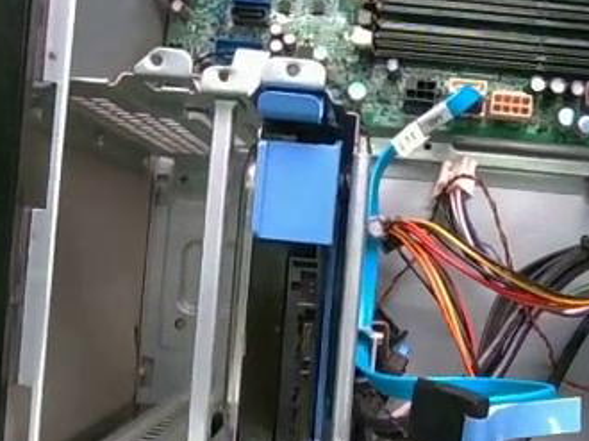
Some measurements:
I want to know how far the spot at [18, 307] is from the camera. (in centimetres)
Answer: 18.4
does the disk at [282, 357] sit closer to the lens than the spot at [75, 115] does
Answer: yes
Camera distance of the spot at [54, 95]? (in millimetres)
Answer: 189
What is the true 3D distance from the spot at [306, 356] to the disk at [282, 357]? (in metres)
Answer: 0.006
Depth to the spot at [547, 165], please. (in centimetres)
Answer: 32.9
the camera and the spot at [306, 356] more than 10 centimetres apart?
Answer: yes
